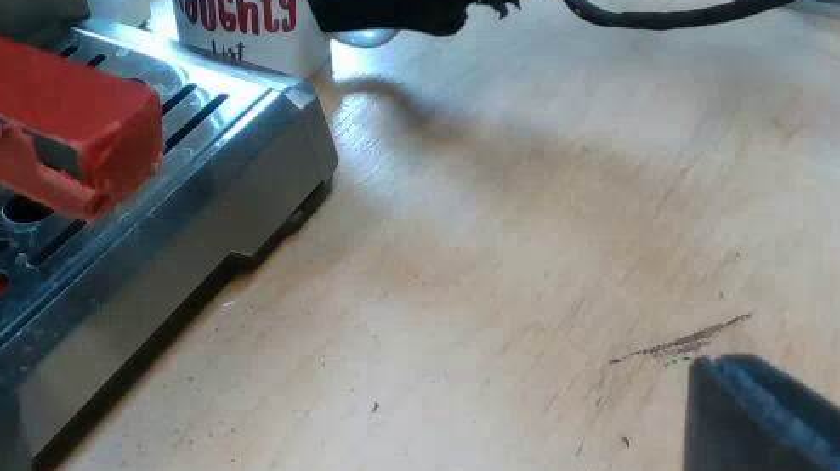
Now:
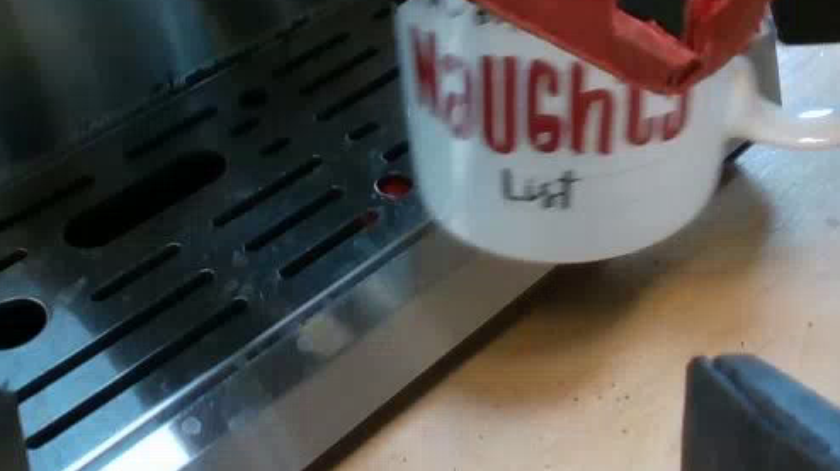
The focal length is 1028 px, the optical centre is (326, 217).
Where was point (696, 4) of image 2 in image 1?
[84, 158]
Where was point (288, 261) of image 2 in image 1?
out of view
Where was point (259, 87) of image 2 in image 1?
out of view
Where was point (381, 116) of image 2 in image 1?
out of view
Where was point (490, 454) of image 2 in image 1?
out of view
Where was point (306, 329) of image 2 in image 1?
out of view
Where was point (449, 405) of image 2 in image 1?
out of view
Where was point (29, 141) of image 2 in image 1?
out of view
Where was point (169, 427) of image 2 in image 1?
out of view
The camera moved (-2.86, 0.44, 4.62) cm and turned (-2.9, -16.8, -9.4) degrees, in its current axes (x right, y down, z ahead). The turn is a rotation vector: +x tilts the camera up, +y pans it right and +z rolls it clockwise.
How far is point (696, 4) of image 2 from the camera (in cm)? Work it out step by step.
In image 1: (84, 158)
Lens distortion: small
With the camera's turn undone = (84, 158) rotated by (2.9, 16.8, 9.4) degrees = (405, 94)
Shift in x = 405 − 696 = -291 px
Pixels from centre = 405 − 326 = 79 px
Depth = (focal length × move right − pixels from centre × move ahead) ÷ shift = (1028 × (-2.86) − 79 × 4.62) ÷ (-291) = (-2940.08 − 364.98) ÷ (-291) = -3305.06 ÷ (-291) = 11.4 cm
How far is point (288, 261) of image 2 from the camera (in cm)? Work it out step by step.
In image 1: out of view, so can't triangulate
Depth ≈ 29.2 cm
